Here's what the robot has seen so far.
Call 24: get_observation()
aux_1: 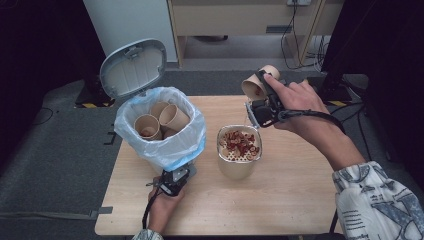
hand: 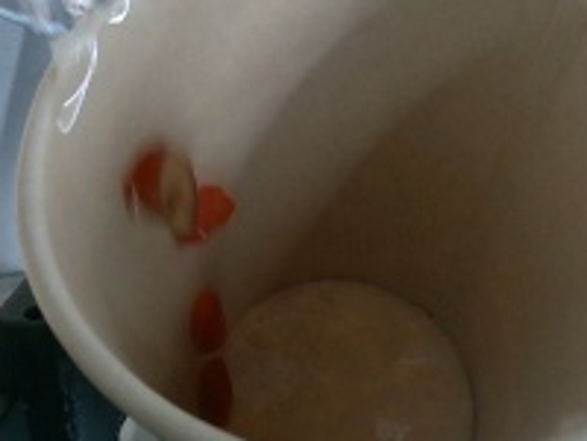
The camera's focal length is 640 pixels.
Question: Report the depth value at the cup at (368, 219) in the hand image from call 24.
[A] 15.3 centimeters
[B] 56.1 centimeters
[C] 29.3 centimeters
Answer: [A] 15.3 centimeters

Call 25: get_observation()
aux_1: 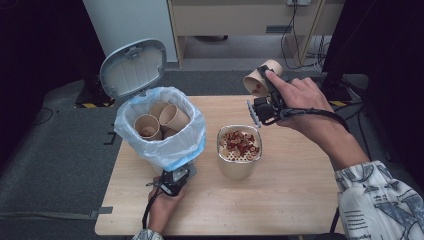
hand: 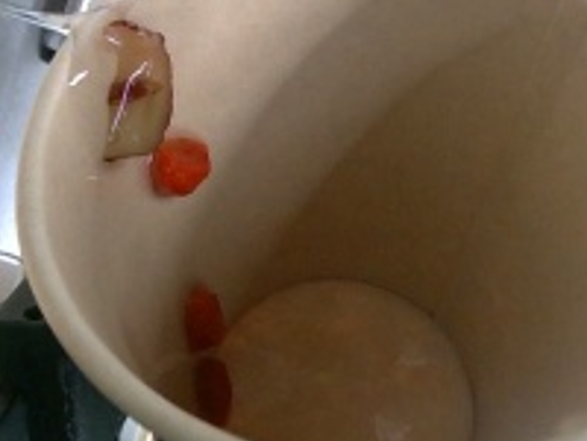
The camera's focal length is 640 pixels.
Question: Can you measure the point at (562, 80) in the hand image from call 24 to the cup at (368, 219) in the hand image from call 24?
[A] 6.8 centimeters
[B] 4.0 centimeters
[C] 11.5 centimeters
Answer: [A] 6.8 centimeters

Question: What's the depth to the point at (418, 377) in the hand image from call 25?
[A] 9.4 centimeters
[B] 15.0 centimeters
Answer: [B] 15.0 centimeters

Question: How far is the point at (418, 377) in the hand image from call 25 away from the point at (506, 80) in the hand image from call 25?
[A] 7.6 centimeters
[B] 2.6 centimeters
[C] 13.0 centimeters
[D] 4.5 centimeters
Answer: [A] 7.6 centimeters

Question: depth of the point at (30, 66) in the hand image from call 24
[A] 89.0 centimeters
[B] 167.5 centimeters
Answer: [B] 167.5 centimeters

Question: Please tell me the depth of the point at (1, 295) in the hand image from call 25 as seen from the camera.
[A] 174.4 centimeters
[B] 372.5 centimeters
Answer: [A] 174.4 centimeters

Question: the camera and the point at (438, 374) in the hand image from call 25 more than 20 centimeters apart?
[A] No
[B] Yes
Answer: [A] No

